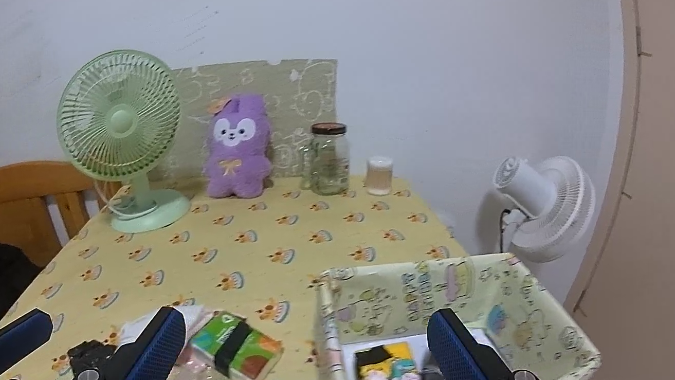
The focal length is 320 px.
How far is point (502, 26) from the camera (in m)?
0.59
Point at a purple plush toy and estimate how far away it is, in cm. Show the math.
Position in the image: (237, 165)
Edge pixels: (210, 146), (267, 146)
Span in pixels = 267 − 210 = 57 px
True span ≈ 12.0 cm
Distance from the camera = focal length × true span ÷ span in pixels = 320 × 12.0 ÷ 57 = 67.4 cm
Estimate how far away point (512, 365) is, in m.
0.23
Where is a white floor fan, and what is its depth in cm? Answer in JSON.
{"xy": [552, 196], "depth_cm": 59.5}
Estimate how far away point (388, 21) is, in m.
0.60
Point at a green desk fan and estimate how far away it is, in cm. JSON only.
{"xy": [117, 114], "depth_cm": 39.3}
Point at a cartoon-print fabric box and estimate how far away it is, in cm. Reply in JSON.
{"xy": [363, 305], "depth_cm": 26.7}
